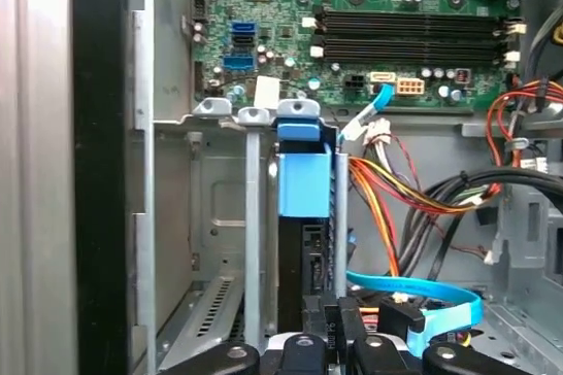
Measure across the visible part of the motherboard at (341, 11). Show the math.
Actual size ≈ 24.8 cm
Edges: (193, 11), (519, 11)
Size in the image = 519 - 193 = 326 px
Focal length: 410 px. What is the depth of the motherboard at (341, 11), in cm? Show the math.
Distance = focal length · actual size / size in the image = 410 · 24.8 / 326 = 31.2 cm
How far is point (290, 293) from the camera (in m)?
0.18
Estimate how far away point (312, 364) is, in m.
0.10
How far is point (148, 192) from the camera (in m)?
0.16
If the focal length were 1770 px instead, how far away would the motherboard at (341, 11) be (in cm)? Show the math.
Distance = focal length · actual size / size in the image = 1770 · 24.8 / 326 = 134.7 cm
